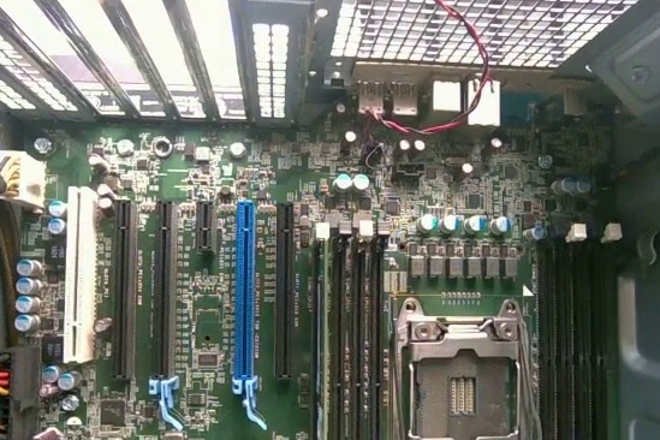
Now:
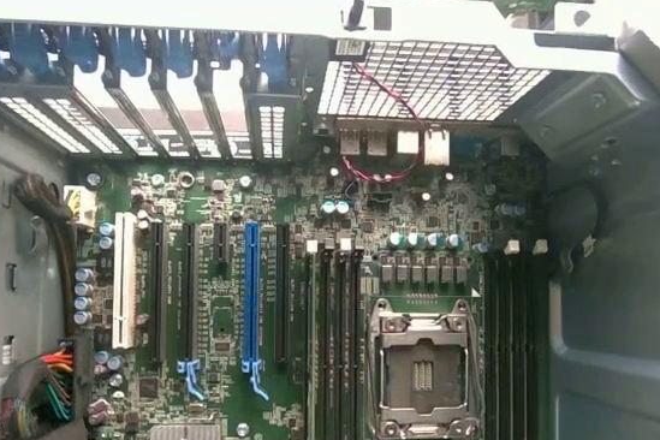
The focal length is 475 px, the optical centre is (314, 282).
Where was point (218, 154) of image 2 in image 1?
[202, 114]
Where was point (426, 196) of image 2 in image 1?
[467, 168]
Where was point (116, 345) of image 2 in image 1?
[67, 359]
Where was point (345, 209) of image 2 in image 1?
[364, 185]
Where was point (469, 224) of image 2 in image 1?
[519, 204]
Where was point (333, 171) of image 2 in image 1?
[349, 135]
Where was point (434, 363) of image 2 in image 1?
[477, 380]
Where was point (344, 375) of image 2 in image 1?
[363, 396]
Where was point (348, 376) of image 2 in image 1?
[368, 397]
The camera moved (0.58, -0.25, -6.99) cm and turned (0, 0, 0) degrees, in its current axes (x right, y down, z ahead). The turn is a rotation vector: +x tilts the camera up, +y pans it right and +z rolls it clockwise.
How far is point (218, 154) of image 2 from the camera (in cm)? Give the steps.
In image 1: (202, 114)
Lens distortion: small
Corrected for the turn = (202, 114) rotated by (0, 0, 0) degrees = (202, 114)
Shift in y = 114 − 154 = -40 px
Pixels from centre = 114 − 282 = -168 px
Depth = (focal length × move down − pixels from centre × move ahead) ÷ shift = (475 × (-0.25) − (-168) × (-6.99)) ÷ (-40) = (-118.75 − 1174.32) ÷ (-40) = -1293.07 ÷ (-40) = 32.3 cm
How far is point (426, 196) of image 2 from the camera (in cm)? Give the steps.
In image 1: (467, 168)
Lens distortion: small
Corrected for the turn = (467, 168) rotated by (0, 0, 0) degrees = (467, 168)
Shift in x = 467 − 426 = 41 px
Pixels from centre = 467 − 314 = 153 px
Depth = (focal length × move right − pixels from centre × move ahead) ÷ shift = (475 × 0.58 − 153 × (-6.99)) ÷ 41 = (275.5 − (-1069.47)) ÷ 41 = 1344.97 ÷ 41 = 32.8 cm
